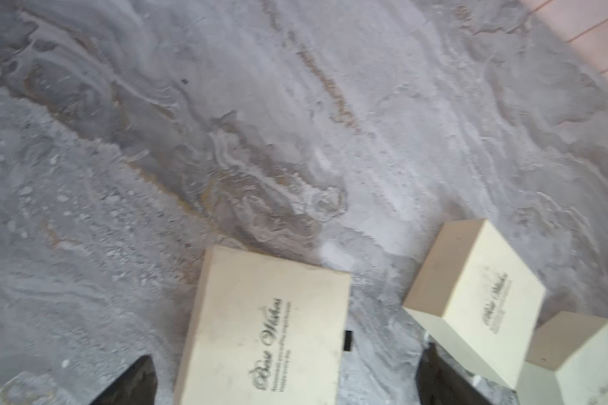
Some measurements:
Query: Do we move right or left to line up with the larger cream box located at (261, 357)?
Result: Left, as far as I can tell.
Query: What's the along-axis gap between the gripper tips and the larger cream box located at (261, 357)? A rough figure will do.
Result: Something like 3 cm.
